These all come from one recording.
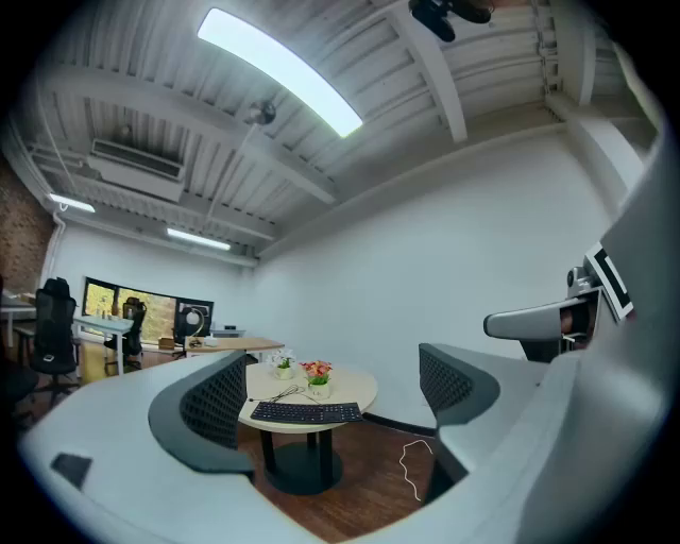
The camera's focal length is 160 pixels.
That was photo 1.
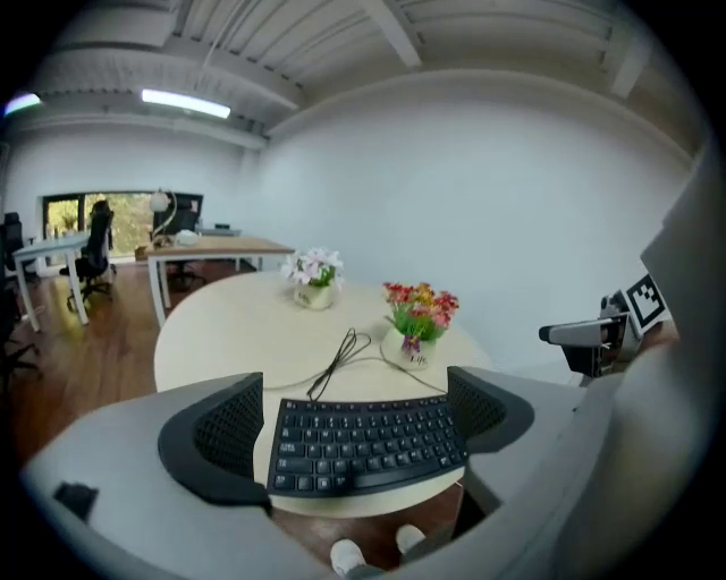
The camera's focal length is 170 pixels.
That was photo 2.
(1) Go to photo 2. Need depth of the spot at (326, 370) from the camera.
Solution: 0.29 meters.
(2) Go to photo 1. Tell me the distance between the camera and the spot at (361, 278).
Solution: 1.90 meters.
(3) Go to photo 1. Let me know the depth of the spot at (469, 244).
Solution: 1.20 meters.
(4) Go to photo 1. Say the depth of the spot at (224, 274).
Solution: 4.15 meters.
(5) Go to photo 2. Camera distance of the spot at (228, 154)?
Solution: 2.54 meters.
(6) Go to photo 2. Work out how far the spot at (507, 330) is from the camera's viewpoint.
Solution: 1.02 meters.
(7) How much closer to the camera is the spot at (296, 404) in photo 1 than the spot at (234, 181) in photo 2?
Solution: 2.32 meters.
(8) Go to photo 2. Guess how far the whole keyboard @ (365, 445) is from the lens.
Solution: 0.17 meters.
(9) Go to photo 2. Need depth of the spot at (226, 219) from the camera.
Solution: 3.16 meters.
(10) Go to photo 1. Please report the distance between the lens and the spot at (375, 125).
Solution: 1.41 meters.
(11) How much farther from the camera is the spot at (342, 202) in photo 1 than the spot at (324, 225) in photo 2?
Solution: 0.33 meters.
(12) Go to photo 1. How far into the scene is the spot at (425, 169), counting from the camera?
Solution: 1.54 meters.
